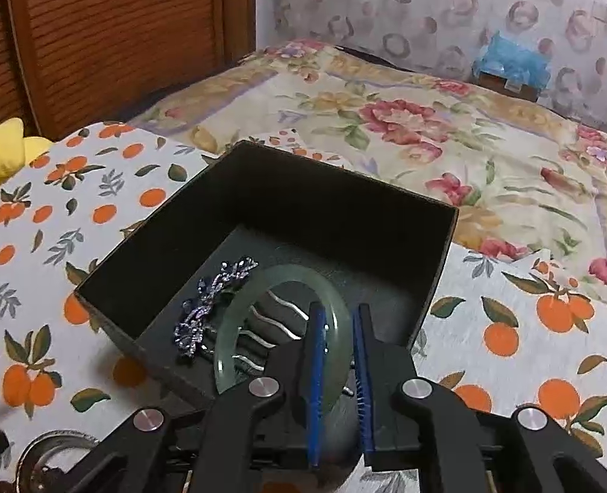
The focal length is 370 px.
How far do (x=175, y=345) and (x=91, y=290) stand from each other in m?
0.056

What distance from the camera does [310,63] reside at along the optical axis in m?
1.163

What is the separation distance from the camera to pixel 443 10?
4.897 feet

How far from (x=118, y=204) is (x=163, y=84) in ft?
3.084

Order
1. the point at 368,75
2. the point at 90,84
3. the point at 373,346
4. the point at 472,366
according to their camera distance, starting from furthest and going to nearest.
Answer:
the point at 368,75, the point at 90,84, the point at 472,366, the point at 373,346

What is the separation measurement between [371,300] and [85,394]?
16.5 centimetres

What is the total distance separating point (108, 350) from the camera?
17.8 centimetres

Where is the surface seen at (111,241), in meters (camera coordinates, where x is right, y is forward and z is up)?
(-0.132, 0.232, 0.001)

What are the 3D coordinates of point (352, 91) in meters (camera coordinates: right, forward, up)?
(0.147, 1.082, 0.481)

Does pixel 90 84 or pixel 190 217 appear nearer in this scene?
pixel 190 217

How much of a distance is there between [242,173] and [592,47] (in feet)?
6.340

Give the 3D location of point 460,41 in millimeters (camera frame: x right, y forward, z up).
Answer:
(786, 1568, 1045)

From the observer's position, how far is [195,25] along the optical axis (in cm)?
101.8

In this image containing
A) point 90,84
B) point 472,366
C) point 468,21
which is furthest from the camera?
point 468,21

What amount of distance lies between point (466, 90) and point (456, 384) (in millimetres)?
1183

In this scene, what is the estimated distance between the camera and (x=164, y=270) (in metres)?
0.184

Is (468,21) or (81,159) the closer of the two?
(81,159)

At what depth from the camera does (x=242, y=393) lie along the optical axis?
3.13 inches

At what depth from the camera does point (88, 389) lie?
16.1 cm

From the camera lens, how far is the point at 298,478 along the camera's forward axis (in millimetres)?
137

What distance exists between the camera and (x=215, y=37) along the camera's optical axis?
1121mm

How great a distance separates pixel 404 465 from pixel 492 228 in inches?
25.91
